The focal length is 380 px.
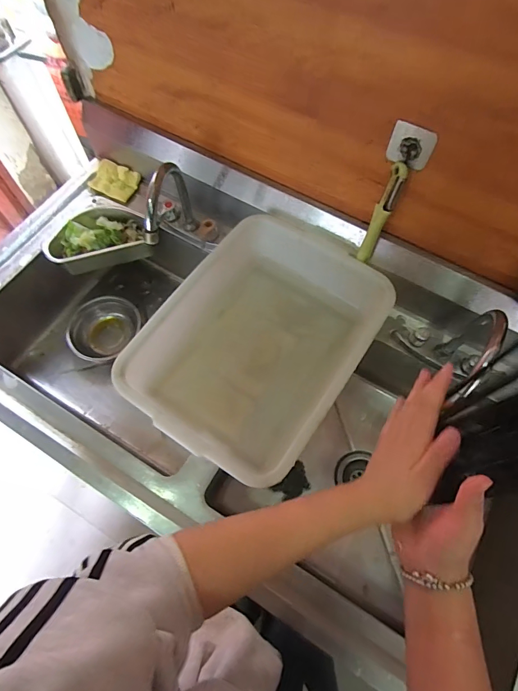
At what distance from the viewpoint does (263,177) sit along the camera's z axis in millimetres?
688

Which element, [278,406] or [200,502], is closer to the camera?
[200,502]

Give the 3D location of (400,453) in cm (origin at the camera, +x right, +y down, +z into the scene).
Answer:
(13.3, 10.1, 35.7)

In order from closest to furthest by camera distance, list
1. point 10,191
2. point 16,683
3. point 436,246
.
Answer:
point 16,683
point 436,246
point 10,191

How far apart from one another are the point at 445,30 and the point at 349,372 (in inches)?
16.16

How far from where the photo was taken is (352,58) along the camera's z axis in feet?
1.507

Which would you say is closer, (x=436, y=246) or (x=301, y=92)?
(x=301, y=92)

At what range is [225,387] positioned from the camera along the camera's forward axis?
65.7 centimetres

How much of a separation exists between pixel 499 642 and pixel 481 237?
588 mm

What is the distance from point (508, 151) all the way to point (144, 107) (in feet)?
1.958

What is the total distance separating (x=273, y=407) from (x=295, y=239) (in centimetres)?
29.6

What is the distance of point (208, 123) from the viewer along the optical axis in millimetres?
657

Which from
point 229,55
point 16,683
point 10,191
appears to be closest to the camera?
point 16,683

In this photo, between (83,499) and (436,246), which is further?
(83,499)

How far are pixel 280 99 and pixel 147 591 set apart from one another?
611 millimetres

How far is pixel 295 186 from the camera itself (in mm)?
663

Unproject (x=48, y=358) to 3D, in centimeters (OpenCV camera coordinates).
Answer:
(-47.5, 3.0, 85.2)

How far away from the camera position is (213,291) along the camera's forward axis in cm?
66.4

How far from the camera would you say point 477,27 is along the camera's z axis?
14.99 inches

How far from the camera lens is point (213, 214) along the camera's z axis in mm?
828

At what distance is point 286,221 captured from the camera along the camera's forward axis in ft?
2.167

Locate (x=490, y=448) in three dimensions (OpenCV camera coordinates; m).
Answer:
(0.188, 0.084, 0.306)

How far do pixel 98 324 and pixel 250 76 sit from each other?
0.584 m
